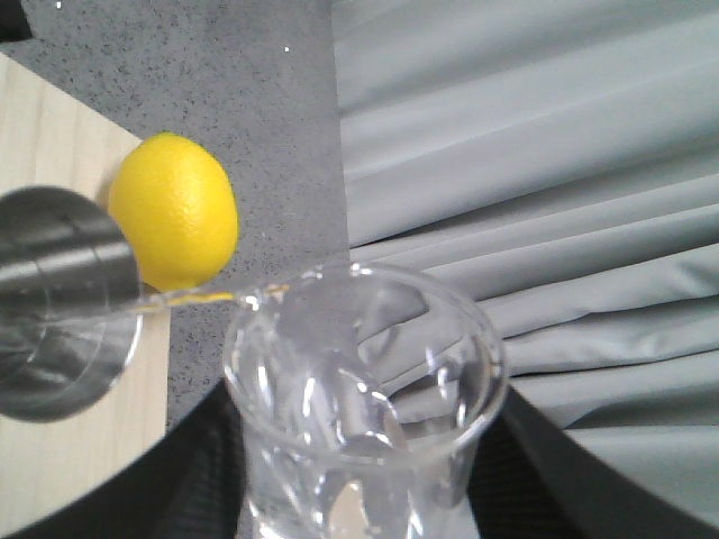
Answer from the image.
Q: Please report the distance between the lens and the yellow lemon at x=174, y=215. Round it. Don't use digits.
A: twenty-eight centimetres
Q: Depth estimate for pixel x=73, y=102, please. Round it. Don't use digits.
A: thirty centimetres
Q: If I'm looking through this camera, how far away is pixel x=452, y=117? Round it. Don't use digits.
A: seventy-one centimetres
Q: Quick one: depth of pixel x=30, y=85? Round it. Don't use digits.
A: twenty-eight centimetres
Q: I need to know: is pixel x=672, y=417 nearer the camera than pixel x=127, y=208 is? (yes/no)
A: no
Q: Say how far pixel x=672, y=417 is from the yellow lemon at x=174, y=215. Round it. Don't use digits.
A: forty-seven centimetres
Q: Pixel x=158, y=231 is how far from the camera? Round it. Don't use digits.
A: twenty-seven centimetres
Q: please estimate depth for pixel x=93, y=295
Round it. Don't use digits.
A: thirteen centimetres
